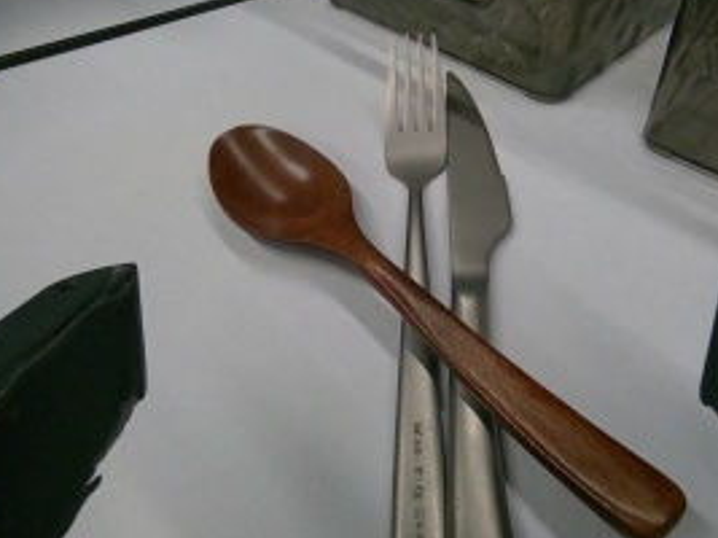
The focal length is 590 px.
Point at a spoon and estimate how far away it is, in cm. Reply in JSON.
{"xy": [281, 189], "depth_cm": 19.3}
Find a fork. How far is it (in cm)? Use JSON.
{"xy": [415, 100], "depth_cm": 24.5}
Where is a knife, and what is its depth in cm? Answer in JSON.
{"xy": [480, 533], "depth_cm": 13.0}
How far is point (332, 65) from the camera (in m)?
0.271
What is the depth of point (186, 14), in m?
0.324
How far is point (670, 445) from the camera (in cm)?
14.0
